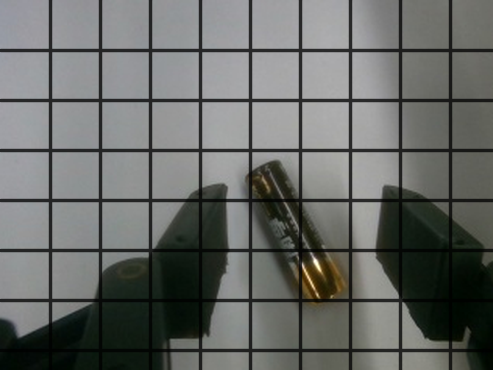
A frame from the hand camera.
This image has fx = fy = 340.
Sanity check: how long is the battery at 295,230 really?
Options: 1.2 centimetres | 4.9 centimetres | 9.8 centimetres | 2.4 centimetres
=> 4.9 centimetres
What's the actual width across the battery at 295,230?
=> 1.2 centimetres
